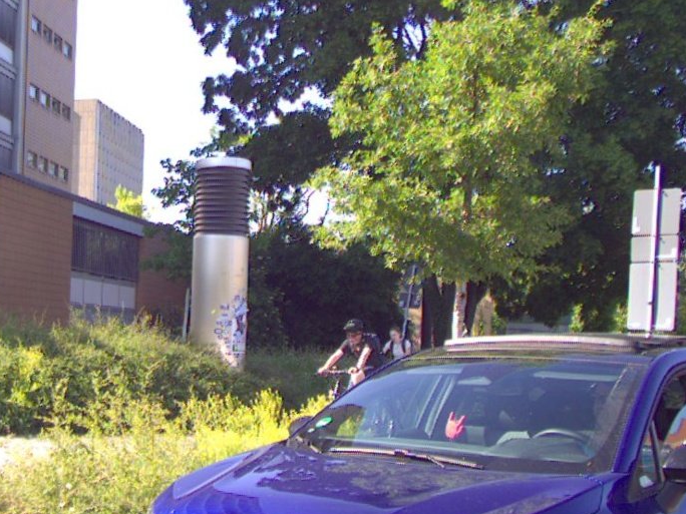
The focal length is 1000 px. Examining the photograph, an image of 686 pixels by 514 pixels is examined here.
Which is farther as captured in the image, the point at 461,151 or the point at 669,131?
the point at 669,131

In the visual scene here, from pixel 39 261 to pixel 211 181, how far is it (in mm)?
9128

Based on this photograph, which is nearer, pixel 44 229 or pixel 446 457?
pixel 446 457

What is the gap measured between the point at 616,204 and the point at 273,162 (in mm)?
12028

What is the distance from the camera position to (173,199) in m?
20.6

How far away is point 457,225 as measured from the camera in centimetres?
1007

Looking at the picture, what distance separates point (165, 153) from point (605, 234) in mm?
17268

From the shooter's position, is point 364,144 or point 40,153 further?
point 40,153

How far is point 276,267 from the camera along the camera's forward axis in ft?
133

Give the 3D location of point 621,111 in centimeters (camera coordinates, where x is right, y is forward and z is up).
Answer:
(708, 2973, 364)

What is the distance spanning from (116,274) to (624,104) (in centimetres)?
1525

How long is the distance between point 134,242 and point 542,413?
88.0ft

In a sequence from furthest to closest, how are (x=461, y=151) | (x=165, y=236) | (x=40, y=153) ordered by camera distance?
(x=40, y=153) → (x=165, y=236) → (x=461, y=151)

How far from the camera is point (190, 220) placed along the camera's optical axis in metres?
20.5

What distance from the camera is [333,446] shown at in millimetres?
4196

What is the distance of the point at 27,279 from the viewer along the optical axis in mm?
23631

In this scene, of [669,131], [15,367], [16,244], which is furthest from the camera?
[669,131]

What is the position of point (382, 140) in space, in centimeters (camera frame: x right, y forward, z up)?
(33, 1017, 107)

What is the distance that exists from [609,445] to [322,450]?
3.32 feet

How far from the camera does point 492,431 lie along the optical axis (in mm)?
5509

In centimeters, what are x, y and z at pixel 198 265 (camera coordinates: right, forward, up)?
(-241, 1675, -11)

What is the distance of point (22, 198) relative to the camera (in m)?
23.4

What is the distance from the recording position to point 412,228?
991cm
